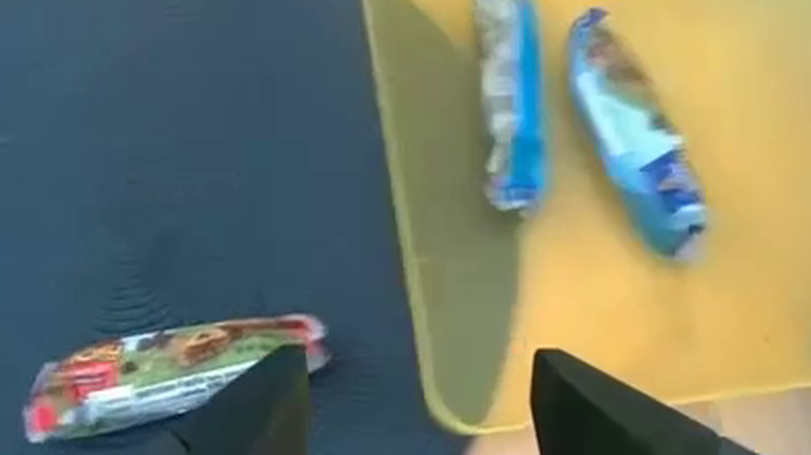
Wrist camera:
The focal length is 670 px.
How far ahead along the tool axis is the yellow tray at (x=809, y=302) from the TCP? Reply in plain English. The approach depth from the fingertips to the yellow tray is about 17.6 centimeters.
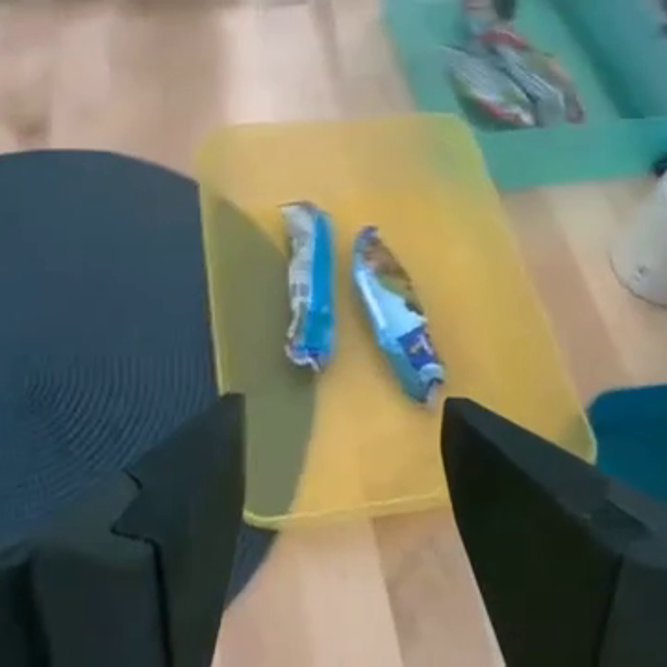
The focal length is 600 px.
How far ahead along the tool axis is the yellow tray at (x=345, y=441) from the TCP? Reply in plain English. The approach depth from the fingertips to the yellow tray is about 22.1 centimeters.
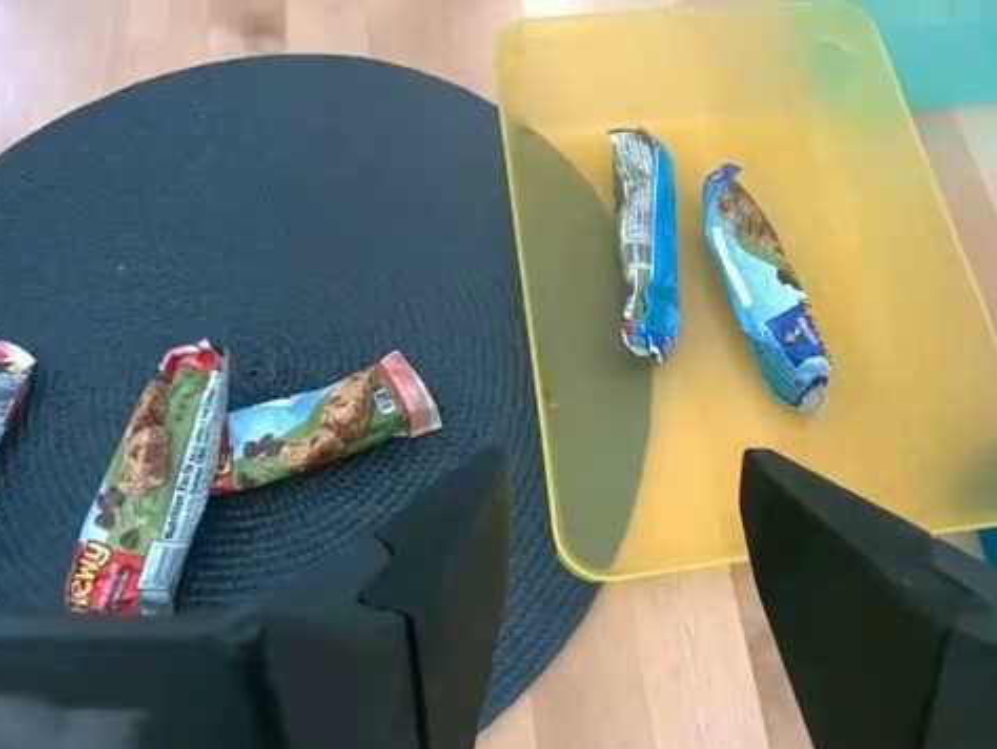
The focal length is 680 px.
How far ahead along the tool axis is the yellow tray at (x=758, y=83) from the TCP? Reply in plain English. The approach depth from the fingertips to the yellow tray is about 29.9 centimeters.
